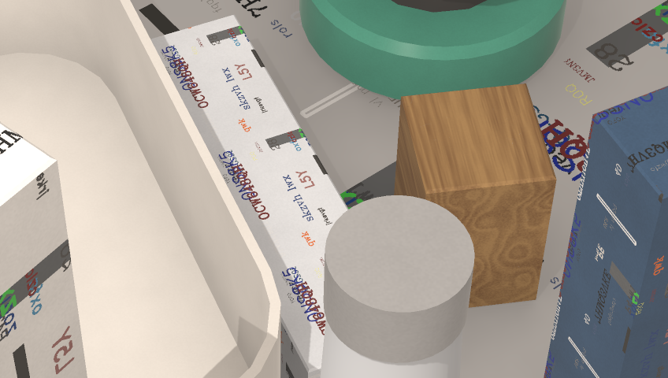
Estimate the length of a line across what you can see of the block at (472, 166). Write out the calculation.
Actual span ≈ 8.8 cm
Edge pixels: (465, 89), (487, 305)
Span in pixels = sqrt((487 - 465)^2 + (305 - 89)^2) = 217 px
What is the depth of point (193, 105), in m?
0.754
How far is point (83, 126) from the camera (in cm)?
79.4
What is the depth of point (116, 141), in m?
0.789
